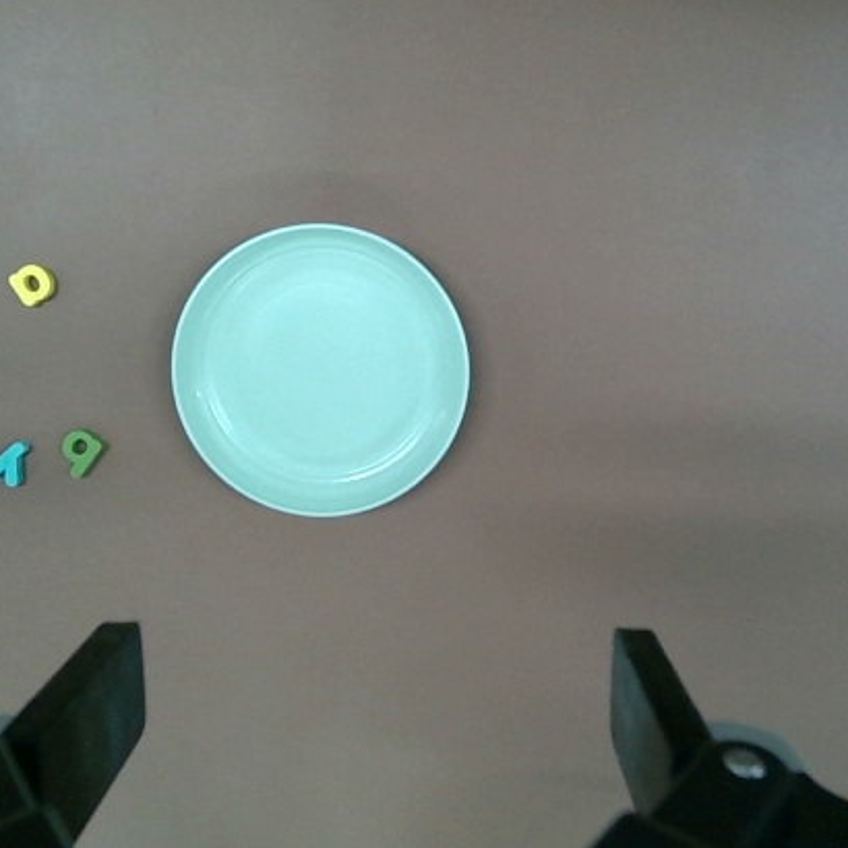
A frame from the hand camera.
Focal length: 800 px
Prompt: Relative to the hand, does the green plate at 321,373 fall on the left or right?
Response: left

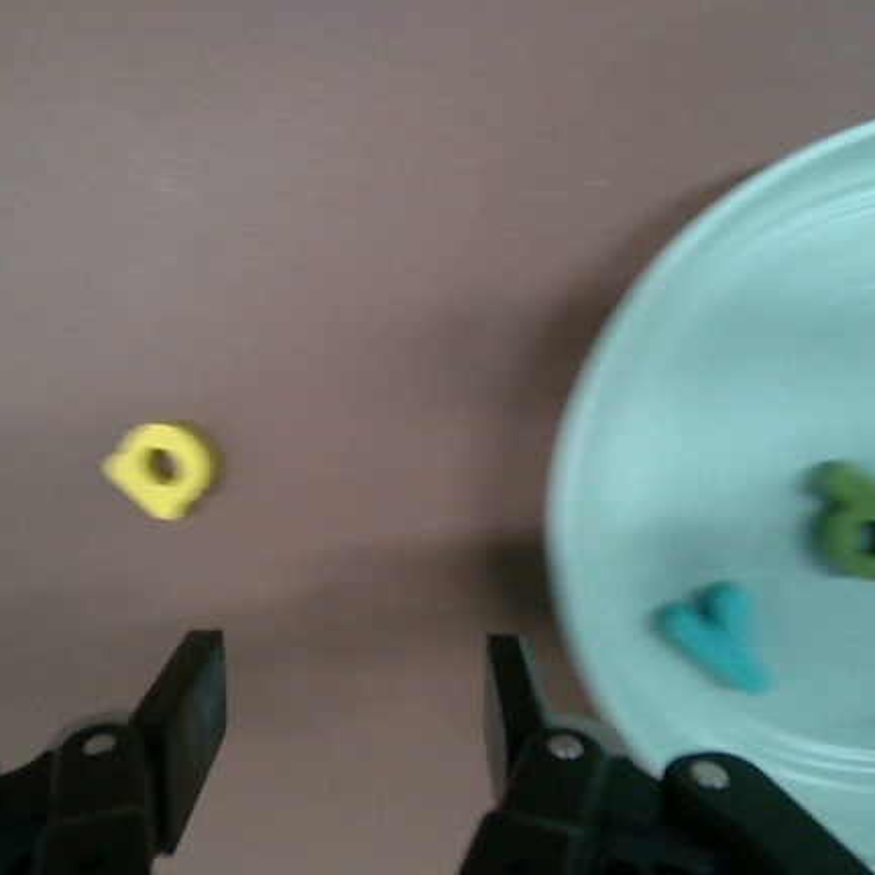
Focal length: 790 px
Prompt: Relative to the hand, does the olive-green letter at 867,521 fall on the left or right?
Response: right

